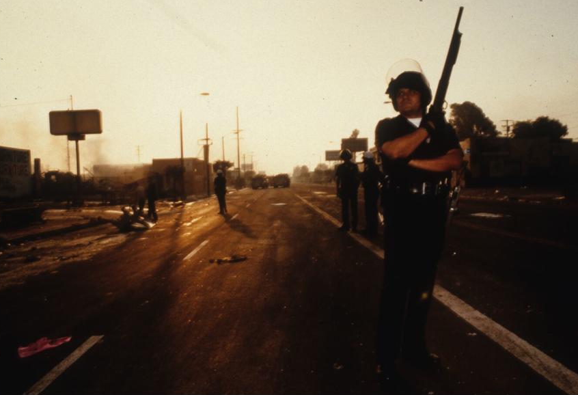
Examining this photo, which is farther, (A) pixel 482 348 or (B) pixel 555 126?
(B) pixel 555 126

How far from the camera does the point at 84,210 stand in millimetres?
25380

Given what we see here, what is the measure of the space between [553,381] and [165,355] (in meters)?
3.05

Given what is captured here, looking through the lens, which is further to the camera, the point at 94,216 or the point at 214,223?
the point at 94,216

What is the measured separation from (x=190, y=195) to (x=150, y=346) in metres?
47.8

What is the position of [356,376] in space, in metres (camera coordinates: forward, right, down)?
(3.08, 0.51, 1.36)

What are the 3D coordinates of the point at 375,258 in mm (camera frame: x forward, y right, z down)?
(7409, 1597, 1126)

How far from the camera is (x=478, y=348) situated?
136 inches

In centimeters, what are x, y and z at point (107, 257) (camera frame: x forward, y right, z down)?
(894, -400, 131)

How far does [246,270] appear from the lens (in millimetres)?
6903

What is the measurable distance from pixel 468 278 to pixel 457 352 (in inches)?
106

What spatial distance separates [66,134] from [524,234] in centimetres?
2938

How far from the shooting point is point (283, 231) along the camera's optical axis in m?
12.2

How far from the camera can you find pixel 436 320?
419cm

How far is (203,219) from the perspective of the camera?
17.3m

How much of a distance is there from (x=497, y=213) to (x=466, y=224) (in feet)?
15.4

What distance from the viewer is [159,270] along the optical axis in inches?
285

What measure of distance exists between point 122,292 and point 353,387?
4.05m

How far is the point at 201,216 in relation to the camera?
18.6 meters

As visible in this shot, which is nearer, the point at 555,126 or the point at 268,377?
the point at 268,377

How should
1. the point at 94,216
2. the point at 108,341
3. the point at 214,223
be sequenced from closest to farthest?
the point at 108,341
the point at 214,223
the point at 94,216

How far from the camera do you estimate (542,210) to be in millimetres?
16905

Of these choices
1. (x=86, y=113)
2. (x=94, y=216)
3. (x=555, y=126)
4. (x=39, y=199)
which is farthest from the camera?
(x=555, y=126)
